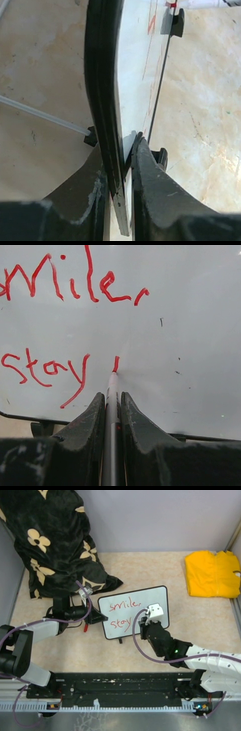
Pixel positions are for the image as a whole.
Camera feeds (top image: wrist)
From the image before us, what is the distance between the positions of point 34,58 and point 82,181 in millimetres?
182

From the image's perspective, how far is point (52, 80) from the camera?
0.260 meters

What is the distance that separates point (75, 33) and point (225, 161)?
201 millimetres

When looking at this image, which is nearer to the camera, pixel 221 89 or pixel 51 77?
pixel 51 77

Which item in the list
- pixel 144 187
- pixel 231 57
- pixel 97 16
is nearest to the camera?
pixel 97 16

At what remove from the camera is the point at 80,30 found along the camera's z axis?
290 millimetres

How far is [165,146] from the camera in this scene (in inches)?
11.92

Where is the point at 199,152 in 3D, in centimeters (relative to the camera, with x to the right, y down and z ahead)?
(7.9, 3.2, 32.6)

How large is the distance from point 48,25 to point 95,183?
0.209 metres

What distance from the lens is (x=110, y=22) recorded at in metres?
0.071

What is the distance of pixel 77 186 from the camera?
0.311ft

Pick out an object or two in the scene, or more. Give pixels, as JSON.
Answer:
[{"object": "wire stand", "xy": [3, 8]}]

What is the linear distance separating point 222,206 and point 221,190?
1.6cm

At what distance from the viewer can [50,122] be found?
0.815ft

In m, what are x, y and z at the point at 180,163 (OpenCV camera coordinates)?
(0.056, 0.040, 0.307)

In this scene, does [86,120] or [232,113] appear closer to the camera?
[86,120]

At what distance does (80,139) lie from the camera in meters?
0.259

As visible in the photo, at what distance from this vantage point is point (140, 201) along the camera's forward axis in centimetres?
9.7
